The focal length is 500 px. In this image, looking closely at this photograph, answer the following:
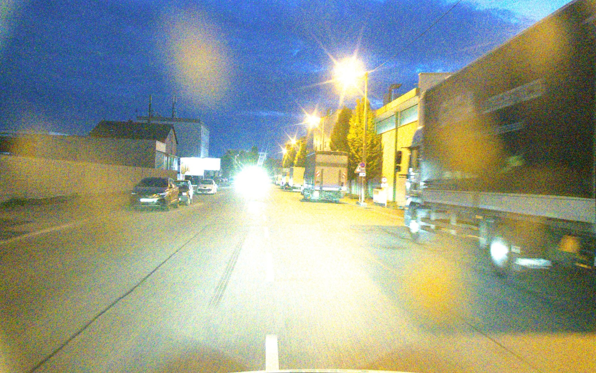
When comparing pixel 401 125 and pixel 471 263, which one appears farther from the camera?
pixel 401 125

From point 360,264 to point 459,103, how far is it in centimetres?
398

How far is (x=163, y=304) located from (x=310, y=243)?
6.62 metres

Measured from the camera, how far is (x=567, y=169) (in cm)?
644

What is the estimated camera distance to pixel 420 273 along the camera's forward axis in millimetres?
8690

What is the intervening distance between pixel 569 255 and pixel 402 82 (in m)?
64.1

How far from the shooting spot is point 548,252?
318 inches

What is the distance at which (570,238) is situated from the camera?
758 cm

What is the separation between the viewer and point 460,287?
299 inches

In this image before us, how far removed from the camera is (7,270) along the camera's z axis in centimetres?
863

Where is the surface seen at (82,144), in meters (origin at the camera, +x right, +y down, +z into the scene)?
(-28.47, -4.77, 64.71)

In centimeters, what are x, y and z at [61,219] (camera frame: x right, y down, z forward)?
(-841, 120, 1749)

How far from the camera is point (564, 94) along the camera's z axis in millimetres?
6717

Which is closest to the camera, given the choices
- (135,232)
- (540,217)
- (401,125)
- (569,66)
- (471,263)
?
(569,66)

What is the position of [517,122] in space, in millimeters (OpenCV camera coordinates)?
(3419, -924, 7983)

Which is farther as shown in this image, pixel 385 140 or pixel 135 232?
pixel 385 140

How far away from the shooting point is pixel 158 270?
28.1 ft

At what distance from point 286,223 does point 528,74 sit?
11509mm

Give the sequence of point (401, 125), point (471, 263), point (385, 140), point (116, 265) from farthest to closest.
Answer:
point (385, 140)
point (401, 125)
point (471, 263)
point (116, 265)

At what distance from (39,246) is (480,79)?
10161mm

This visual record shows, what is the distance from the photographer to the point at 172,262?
31.1ft

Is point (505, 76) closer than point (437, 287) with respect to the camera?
No

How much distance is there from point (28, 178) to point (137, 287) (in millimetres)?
19097
